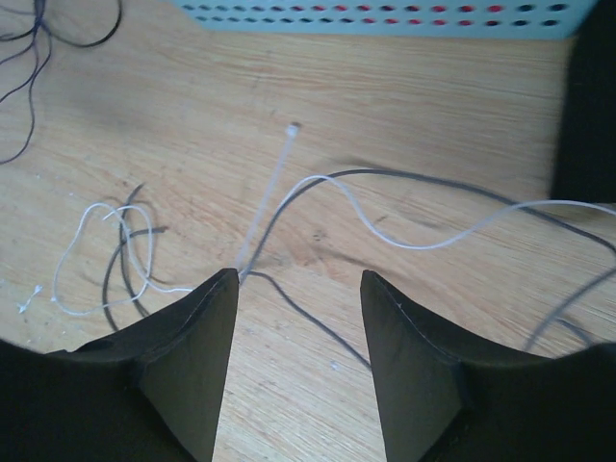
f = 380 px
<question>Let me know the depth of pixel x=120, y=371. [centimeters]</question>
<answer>6.0</answer>
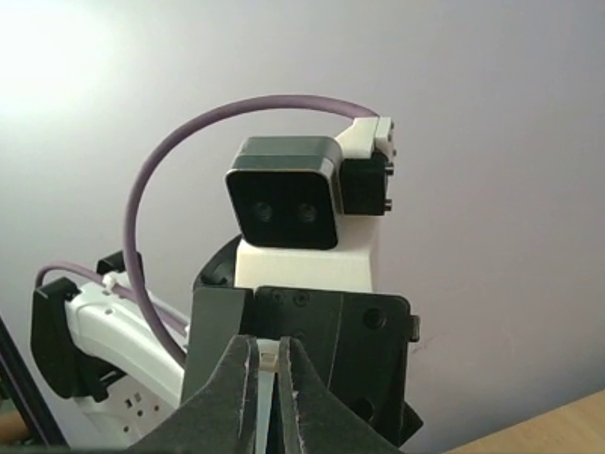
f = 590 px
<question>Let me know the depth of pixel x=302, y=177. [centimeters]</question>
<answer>22.5</answer>
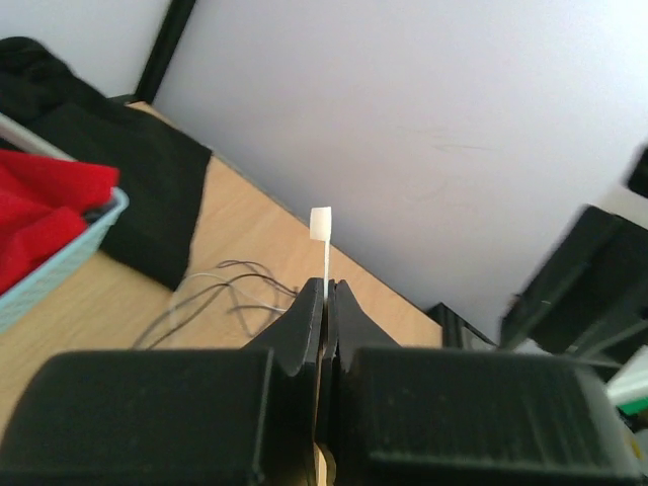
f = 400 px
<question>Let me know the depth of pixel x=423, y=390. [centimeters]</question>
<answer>3.2</answer>
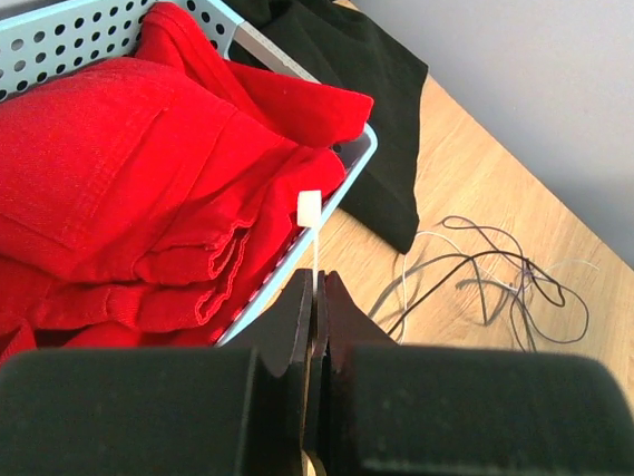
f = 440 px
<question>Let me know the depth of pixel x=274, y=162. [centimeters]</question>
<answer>30.7</answer>
